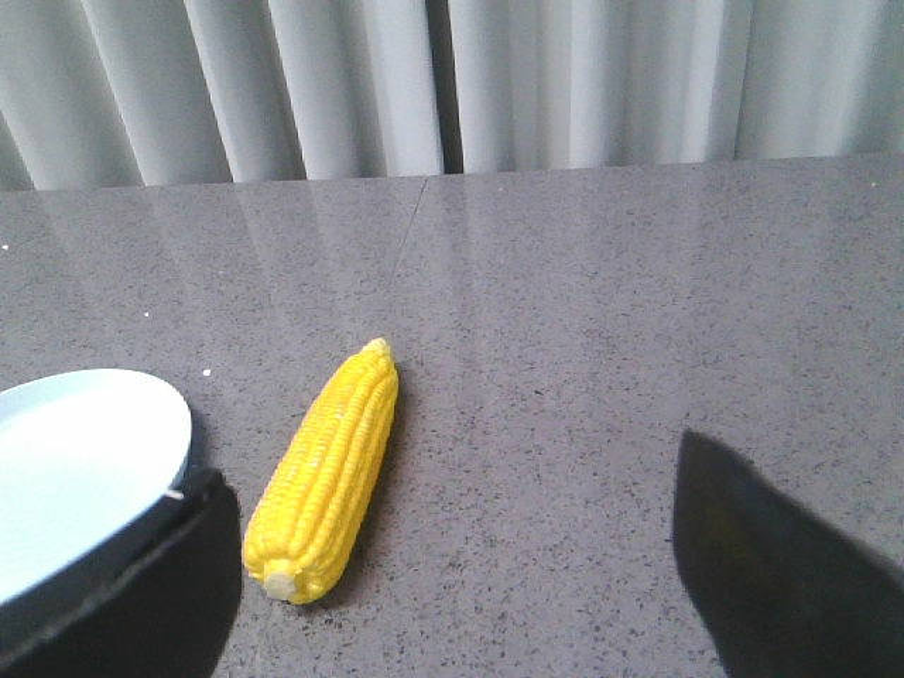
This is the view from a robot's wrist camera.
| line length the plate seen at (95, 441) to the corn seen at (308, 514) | 20.2 centimeters |
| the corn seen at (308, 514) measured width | 4.7 centimeters |
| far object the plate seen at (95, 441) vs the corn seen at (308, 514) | the plate |
